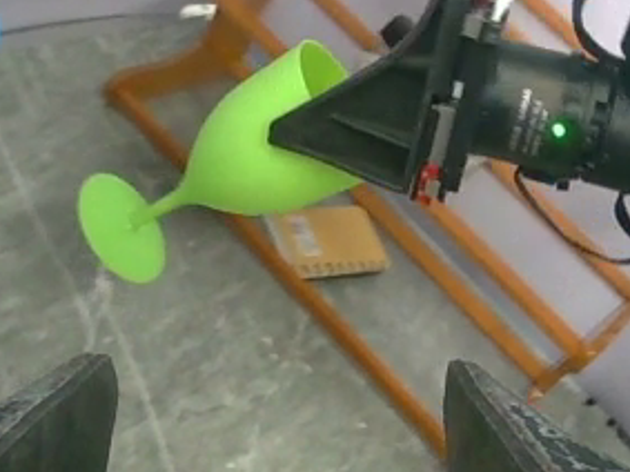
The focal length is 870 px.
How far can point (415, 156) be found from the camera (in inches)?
16.34

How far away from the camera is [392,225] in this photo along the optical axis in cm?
91.7

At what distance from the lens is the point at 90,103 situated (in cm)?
85.0

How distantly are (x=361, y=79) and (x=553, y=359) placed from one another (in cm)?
53.3

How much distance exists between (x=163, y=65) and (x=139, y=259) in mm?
378

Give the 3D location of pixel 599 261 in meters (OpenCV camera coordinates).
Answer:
(0.254, 0.023, 0.777)

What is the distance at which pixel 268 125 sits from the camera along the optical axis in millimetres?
457

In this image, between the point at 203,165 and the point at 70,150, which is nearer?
the point at 203,165

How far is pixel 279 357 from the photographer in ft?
2.435

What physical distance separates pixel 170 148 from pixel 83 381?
0.704 metres

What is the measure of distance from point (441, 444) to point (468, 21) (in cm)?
45.6

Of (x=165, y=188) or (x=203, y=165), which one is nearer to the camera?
(x=203, y=165)

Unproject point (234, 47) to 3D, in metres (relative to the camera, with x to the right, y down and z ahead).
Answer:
(-0.086, -0.200, 0.939)

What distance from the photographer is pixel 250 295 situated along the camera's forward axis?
77.6cm

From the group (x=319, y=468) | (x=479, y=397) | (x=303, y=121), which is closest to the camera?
(x=479, y=397)

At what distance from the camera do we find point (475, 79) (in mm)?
388

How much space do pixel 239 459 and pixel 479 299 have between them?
1.120 feet

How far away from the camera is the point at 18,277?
674mm

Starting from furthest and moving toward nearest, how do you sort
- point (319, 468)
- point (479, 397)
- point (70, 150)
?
point (70, 150)
point (319, 468)
point (479, 397)

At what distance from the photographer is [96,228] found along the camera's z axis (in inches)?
20.51

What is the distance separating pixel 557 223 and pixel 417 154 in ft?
1.372

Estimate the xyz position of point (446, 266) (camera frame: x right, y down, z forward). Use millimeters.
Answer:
(137, 32, 913)
